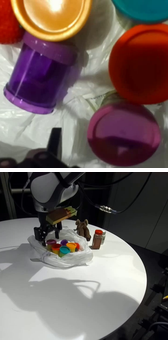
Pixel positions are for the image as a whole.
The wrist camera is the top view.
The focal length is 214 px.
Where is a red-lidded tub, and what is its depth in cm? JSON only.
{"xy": [150, 64], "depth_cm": 14.2}
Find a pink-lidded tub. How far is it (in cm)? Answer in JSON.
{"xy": [123, 136], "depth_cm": 16.0}
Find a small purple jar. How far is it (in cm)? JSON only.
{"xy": [39, 79], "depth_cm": 16.6}
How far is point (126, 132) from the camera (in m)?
0.159
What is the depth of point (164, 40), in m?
0.135
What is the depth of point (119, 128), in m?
0.158
